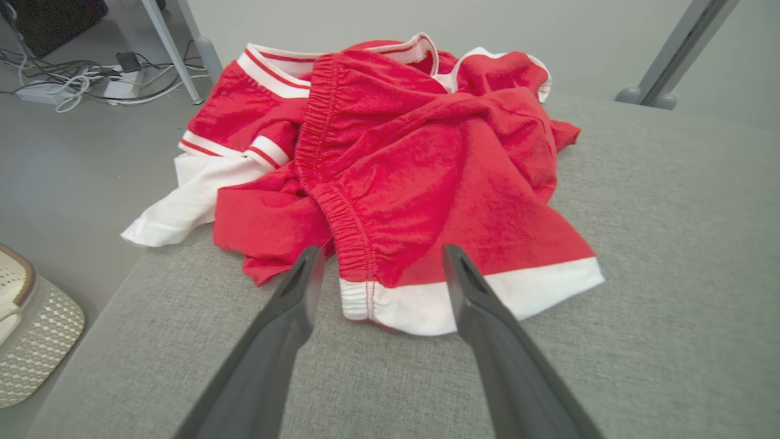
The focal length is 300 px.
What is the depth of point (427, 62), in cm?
27.6
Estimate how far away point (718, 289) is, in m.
0.173
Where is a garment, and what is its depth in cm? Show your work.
Location: (423, 165)
Opposite edges: (218, 195), (552, 190)
Size in the image = √((552 − 218)² + (195 − 190)²) = 334 px
Actual size ≈ 21.8 cm
Depth = focal length × actual size ÷ size in the image = 300 × 21.8 ÷ 334 = 19.6 cm
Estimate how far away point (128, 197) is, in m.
0.771
